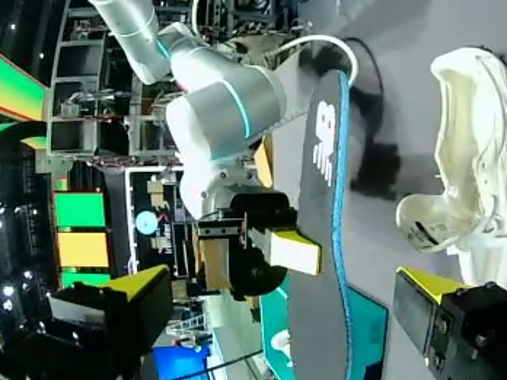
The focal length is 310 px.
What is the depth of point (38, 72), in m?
4.43
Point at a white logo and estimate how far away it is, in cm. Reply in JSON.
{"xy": [325, 127], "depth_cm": 20.6}
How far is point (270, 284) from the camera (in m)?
0.31
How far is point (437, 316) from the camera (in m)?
0.07
